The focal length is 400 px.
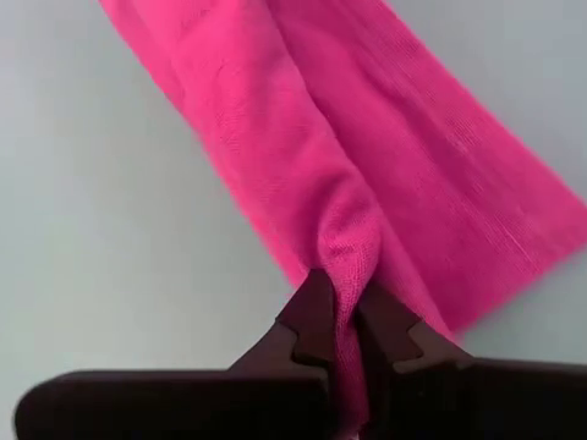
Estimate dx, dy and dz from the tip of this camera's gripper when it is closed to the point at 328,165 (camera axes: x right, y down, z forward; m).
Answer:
(0.000, -0.035, 0.007)

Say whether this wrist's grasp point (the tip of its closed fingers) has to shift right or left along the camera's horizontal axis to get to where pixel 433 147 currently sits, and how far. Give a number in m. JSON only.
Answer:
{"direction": "right", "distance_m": 0.035}

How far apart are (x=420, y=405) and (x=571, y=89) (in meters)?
0.114

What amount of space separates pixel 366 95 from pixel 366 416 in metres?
0.101

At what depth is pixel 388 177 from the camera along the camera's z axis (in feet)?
0.421

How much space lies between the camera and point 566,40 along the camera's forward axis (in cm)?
12.0

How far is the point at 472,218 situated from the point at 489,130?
0.093 ft

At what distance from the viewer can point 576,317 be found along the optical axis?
0.112 meters

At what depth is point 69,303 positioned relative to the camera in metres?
0.207

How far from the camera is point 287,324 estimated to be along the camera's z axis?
0.073m

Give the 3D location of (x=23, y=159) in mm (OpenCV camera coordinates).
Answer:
(-167, -37, 243)

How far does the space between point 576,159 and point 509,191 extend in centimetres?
2.0

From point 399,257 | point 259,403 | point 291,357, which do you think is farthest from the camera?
point 399,257

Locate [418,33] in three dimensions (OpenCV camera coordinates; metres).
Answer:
(0.045, -0.067, 0.141)

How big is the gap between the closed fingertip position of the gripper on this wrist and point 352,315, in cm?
2.8

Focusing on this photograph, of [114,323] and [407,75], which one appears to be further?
[114,323]

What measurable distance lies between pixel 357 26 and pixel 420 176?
0.196ft

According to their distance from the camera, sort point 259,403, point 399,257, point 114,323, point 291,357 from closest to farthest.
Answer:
point 259,403 → point 291,357 → point 399,257 → point 114,323

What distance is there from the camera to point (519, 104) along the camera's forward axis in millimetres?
124

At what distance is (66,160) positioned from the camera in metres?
0.224

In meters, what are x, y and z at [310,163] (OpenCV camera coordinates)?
(0.005, -0.017, 0.117)

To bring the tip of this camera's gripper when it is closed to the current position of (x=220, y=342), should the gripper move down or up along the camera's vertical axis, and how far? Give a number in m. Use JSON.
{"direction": "down", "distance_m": 0.031}

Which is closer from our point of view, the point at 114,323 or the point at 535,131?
the point at 535,131

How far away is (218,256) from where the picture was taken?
6.60 inches

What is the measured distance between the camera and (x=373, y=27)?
141mm

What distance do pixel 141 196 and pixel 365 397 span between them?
154 millimetres

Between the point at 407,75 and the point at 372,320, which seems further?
the point at 407,75
